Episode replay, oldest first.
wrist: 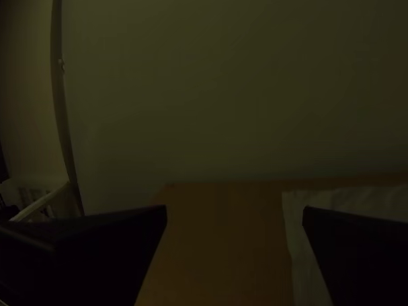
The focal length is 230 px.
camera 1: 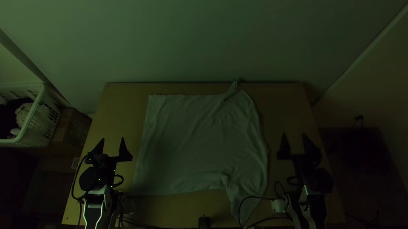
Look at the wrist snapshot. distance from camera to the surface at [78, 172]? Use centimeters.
71.3 centimeters
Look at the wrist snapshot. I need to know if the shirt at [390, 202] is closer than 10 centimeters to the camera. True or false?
false
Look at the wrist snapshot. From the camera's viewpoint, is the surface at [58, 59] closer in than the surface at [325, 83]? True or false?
false
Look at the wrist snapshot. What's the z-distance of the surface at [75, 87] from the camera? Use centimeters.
62.4 centimeters
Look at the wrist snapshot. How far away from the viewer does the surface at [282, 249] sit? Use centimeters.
31.0 centimeters
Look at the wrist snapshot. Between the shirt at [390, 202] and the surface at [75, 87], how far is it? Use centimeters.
87.7 centimeters
